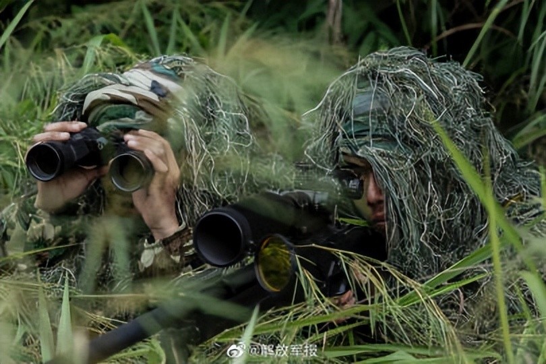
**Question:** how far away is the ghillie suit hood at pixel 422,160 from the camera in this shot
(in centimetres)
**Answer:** The depth is 181.3 centimetres.

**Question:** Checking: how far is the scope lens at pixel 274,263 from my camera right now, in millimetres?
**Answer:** Looks like 1660 millimetres.

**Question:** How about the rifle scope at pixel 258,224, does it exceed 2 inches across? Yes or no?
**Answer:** yes

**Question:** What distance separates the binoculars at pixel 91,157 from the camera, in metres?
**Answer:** Somewhere near 1.815 metres.

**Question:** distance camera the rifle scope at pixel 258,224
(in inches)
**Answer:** 63.2 inches from the camera.

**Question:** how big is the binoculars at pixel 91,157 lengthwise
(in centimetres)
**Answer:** That's around 17.4 centimetres.

